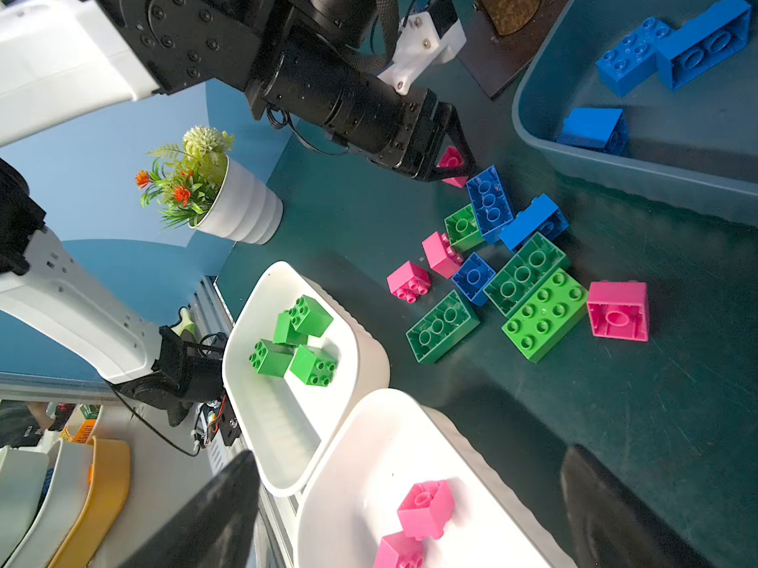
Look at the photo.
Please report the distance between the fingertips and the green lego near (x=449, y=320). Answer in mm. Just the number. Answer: 218
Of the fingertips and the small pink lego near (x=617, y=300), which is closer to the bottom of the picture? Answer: The fingertips
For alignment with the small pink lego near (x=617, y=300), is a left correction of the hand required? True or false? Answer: False
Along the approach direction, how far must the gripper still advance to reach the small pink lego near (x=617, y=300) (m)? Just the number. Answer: 0.121
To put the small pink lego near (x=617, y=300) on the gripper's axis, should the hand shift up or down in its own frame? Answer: down
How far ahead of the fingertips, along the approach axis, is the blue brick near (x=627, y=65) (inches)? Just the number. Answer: 9.9
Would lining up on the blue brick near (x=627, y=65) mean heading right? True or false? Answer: True
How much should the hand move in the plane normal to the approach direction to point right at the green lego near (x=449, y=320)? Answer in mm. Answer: right: 45; down: 88
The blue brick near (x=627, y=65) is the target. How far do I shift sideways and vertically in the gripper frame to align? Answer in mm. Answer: right: 185; up: 104
